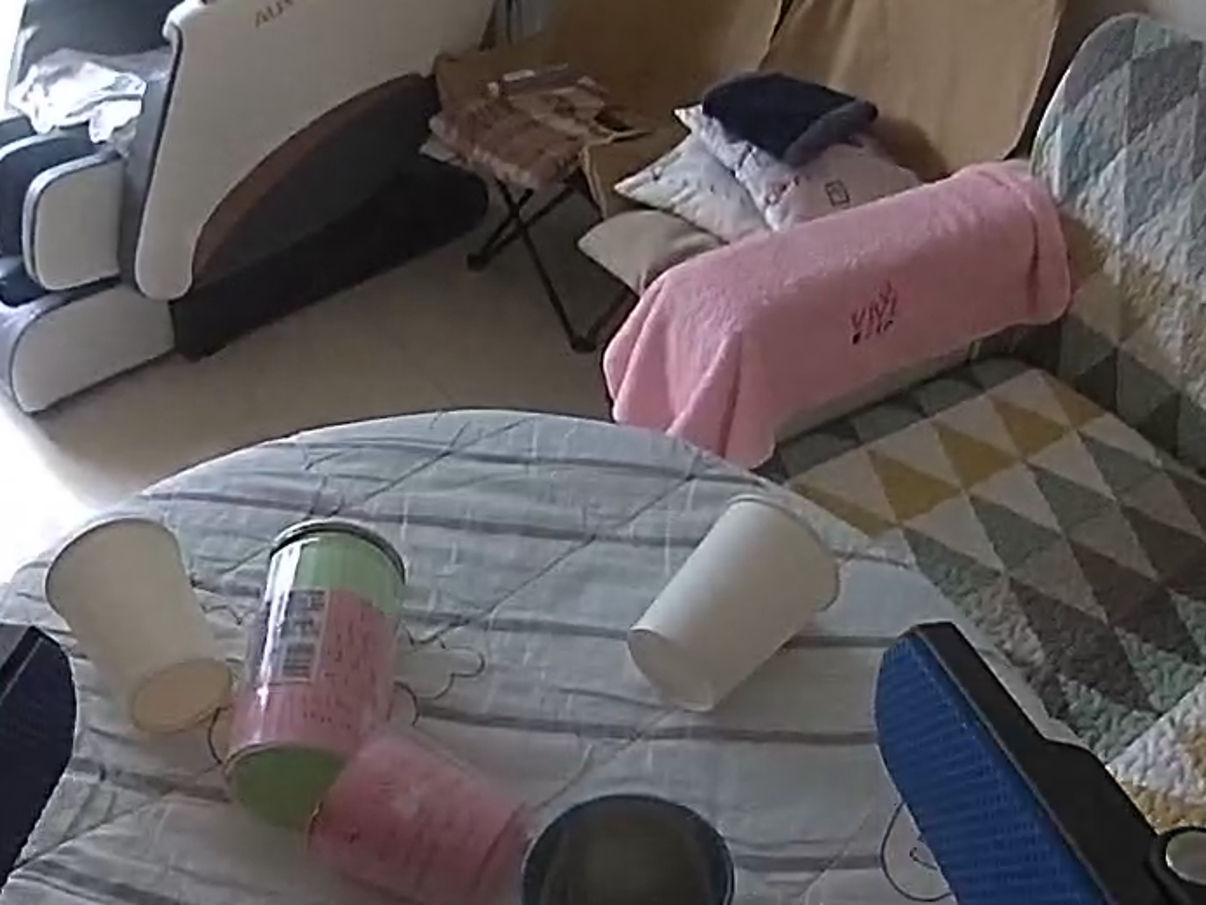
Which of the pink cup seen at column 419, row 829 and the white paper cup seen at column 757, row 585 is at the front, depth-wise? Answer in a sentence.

It looks like the pink cup is nearer.

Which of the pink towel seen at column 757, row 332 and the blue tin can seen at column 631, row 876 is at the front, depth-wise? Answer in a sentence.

It looks like the blue tin can is nearer.

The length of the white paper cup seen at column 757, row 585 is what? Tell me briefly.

Around 0.102 metres, longest side.

